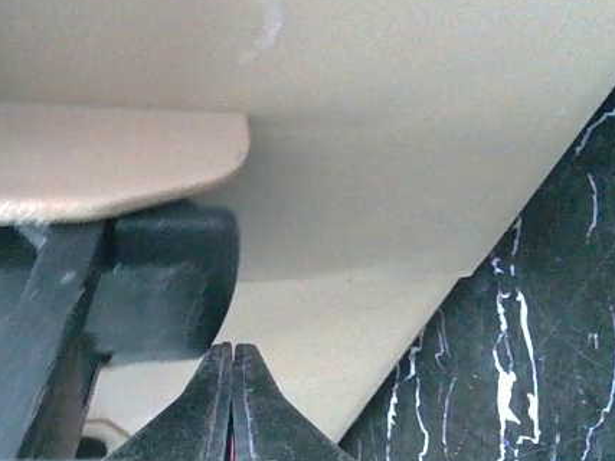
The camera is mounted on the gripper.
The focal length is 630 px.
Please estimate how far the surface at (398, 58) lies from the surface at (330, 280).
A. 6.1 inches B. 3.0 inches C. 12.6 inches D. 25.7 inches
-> B
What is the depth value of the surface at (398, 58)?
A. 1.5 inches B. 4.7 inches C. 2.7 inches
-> B
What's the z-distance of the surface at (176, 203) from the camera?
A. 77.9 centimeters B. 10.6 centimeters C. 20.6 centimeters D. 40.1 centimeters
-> B
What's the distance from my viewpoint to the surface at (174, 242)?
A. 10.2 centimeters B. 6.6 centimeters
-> A
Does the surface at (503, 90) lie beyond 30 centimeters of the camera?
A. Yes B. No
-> B
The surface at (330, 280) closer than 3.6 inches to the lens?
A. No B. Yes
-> A
